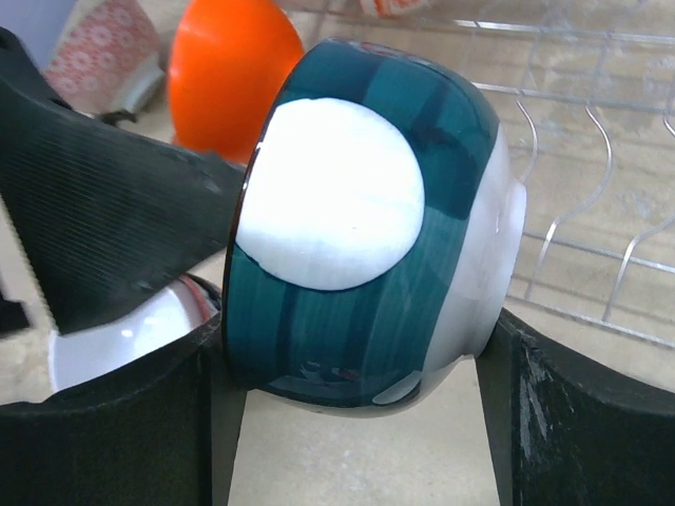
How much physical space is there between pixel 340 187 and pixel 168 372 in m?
0.049

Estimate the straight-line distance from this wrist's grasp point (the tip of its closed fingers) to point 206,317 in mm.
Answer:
151

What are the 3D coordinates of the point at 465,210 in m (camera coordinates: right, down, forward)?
(0.027, -0.009, 0.095)

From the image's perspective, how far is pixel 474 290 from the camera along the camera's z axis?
100 millimetres

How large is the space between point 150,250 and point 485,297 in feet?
0.270

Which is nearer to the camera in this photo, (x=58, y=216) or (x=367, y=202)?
(x=367, y=202)

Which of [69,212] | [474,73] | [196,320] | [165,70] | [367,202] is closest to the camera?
[367,202]

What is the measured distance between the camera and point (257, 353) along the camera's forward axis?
0.105 metres

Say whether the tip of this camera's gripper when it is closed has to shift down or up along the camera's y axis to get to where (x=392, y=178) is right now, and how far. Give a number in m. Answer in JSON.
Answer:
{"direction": "up", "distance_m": 0.033}

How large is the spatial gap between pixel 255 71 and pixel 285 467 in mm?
258

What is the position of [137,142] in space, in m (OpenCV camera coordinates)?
(-0.048, -0.027, 0.115)

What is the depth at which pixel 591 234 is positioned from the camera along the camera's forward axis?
269mm

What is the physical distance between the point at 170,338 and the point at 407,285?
0.861 feet

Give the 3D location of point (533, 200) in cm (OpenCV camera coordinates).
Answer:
(12.6, -3.4, 28.8)

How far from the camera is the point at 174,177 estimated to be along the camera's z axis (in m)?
0.113

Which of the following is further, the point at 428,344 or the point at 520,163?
the point at 520,163

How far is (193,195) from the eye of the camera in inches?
4.39

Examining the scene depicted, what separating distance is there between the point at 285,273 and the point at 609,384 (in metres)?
0.064

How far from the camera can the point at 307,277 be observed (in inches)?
3.77

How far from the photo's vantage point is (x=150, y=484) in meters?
0.076

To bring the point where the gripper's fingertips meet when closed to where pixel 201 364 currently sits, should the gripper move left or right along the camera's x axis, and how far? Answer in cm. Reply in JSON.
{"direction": "left", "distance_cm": 3.8}

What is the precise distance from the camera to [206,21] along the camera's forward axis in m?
0.243

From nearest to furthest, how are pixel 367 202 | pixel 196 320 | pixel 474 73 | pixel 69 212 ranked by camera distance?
pixel 367 202 → pixel 69 212 → pixel 196 320 → pixel 474 73

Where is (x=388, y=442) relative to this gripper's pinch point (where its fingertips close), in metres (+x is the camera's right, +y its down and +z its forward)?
(0.025, 0.106, 0.145)

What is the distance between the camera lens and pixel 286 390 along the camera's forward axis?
10.9cm

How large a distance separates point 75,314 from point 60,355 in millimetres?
209

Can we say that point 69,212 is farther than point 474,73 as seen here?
No
